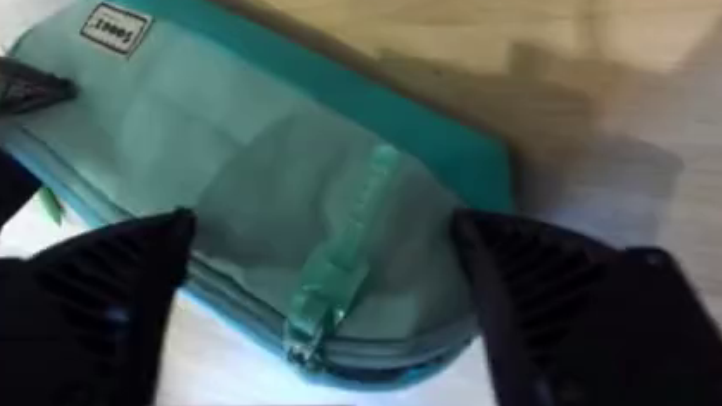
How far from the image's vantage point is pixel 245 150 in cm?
21.5

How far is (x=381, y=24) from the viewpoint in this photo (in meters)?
0.239

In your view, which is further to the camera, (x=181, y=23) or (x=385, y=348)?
(x=181, y=23)

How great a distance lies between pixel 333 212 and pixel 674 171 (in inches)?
4.23

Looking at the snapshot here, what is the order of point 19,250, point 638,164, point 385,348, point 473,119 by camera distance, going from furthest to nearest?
point 19,250
point 473,119
point 638,164
point 385,348

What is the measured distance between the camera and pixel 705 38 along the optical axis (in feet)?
0.602

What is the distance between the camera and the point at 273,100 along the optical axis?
0.223 m

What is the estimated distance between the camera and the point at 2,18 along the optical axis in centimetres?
39.3

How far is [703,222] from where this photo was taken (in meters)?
0.207

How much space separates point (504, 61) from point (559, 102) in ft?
0.076

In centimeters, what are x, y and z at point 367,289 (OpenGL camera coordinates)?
(0.2, -2.6, -19.0)

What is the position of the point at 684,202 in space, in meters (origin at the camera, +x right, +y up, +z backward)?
(0.102, 0.001, -0.207)

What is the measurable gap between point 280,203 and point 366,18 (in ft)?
0.279

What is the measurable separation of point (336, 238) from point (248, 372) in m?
0.239

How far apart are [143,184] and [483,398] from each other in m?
0.181

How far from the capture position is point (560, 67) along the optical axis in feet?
0.687

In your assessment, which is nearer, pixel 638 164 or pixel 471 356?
pixel 638 164

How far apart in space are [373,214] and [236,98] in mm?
69

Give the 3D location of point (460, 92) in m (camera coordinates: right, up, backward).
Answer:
(0.036, 0.041, -0.233)

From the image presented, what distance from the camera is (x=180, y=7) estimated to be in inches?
10.15

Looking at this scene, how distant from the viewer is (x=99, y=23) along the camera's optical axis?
10.23 inches

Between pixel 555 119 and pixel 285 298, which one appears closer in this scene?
pixel 285 298

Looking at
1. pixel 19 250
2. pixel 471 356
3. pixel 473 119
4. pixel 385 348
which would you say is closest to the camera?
pixel 385 348
